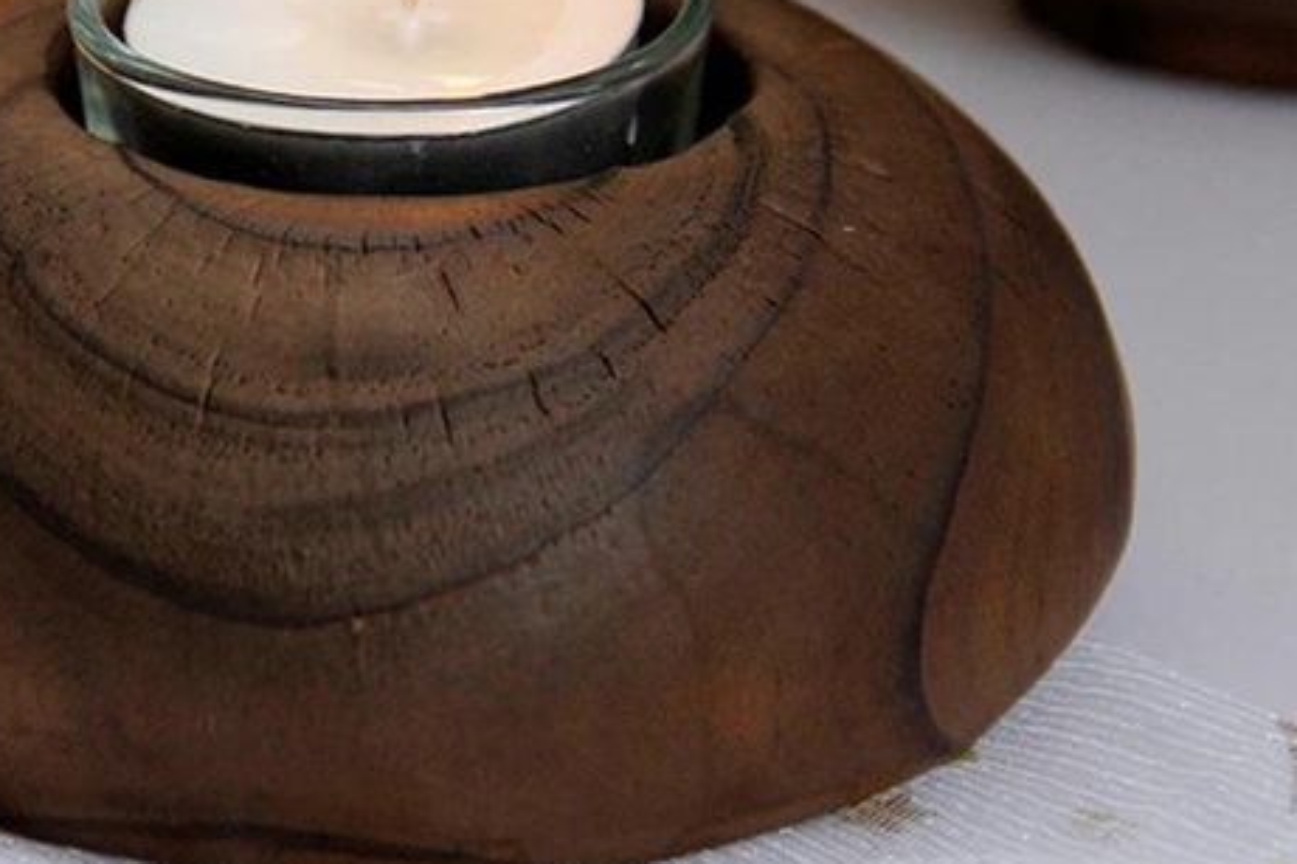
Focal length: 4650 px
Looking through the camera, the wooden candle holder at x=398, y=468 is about 31.2 cm away.
